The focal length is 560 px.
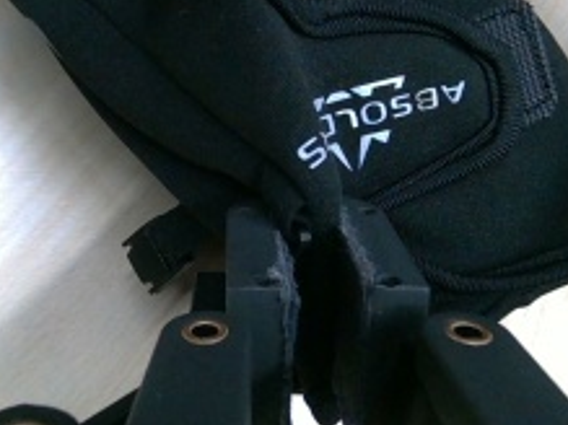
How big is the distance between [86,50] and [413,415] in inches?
3.02

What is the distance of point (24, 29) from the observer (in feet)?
0.472

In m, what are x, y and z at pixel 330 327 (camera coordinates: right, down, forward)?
(0.007, 0.019, 0.092)

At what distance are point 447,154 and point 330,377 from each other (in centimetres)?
4.4

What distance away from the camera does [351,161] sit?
9.7cm

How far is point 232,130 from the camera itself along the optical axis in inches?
3.72

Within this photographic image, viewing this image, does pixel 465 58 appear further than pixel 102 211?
No

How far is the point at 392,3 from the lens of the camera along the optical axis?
0.327ft

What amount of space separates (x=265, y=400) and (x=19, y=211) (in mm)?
82

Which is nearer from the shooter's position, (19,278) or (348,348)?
(348,348)

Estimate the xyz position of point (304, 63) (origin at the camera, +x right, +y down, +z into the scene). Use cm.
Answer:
(0.3, -2.5, 9.5)

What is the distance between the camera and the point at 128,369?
0.126 metres

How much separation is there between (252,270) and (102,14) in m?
0.051

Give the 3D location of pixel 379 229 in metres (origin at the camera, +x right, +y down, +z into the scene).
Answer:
(0.015, 0.003, 0.089)

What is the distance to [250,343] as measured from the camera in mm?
70

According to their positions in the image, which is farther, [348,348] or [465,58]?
[465,58]

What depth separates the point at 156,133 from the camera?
0.323 ft

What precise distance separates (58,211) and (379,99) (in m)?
0.080

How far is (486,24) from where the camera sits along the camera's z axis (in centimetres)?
10.5

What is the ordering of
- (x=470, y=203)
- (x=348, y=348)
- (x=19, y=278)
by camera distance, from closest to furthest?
(x=348, y=348) < (x=470, y=203) < (x=19, y=278)

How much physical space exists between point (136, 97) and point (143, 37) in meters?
0.010

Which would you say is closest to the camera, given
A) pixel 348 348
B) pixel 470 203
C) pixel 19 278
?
pixel 348 348

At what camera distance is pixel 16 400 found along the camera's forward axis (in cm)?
11.6
